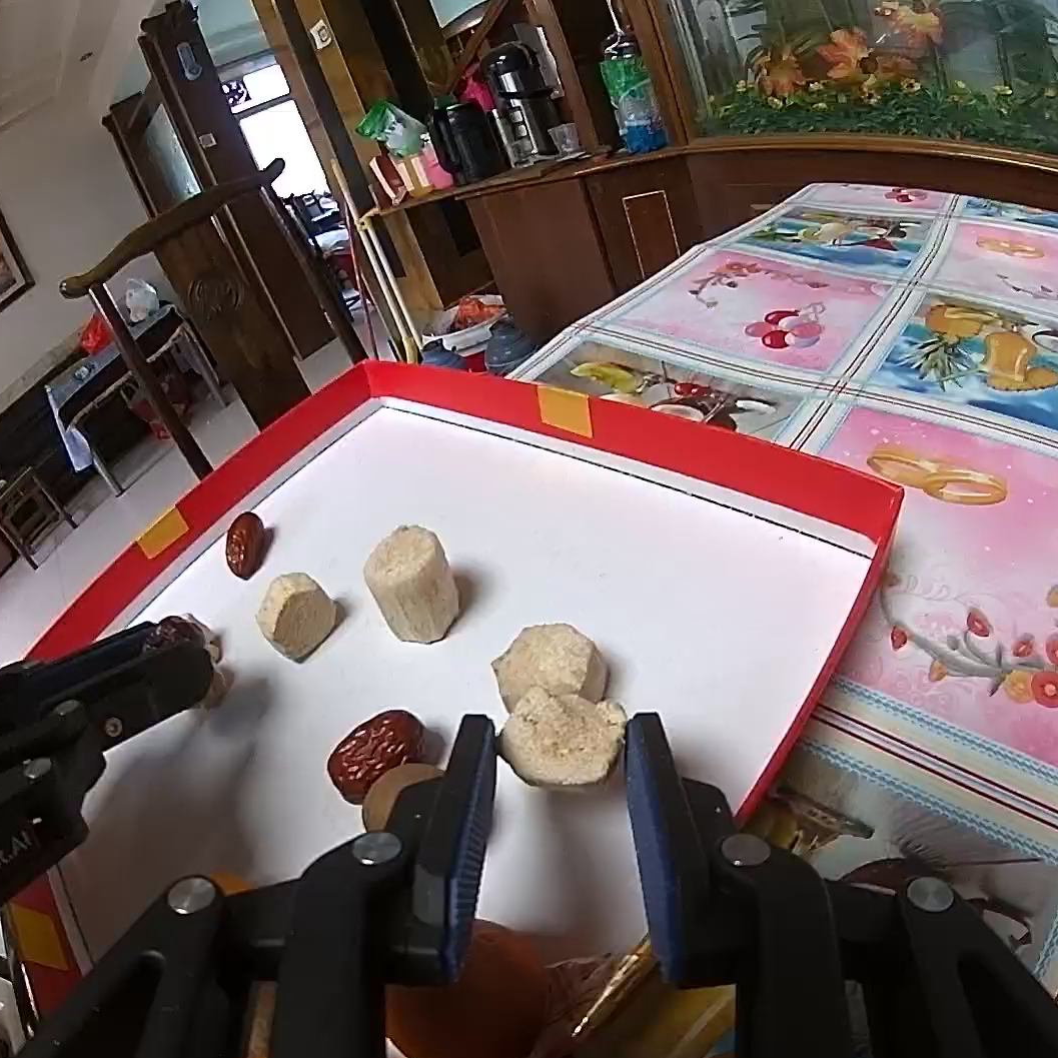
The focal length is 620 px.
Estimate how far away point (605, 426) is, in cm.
21.0
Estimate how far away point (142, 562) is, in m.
0.23
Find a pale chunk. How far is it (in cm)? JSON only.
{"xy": [298, 613], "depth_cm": 18.2}
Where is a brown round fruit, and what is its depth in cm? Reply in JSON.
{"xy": [470, 1029], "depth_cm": 8.3}
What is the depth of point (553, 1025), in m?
0.09
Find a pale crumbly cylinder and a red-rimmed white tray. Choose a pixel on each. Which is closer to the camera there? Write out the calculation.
Pale crumbly cylinder: at (554, 659), depth: about 14.5 cm
Red-rimmed white tray: at (721, 564), depth: about 17.7 cm
Compare the depths: 14.5 < 17.7
Answer: pale crumbly cylinder
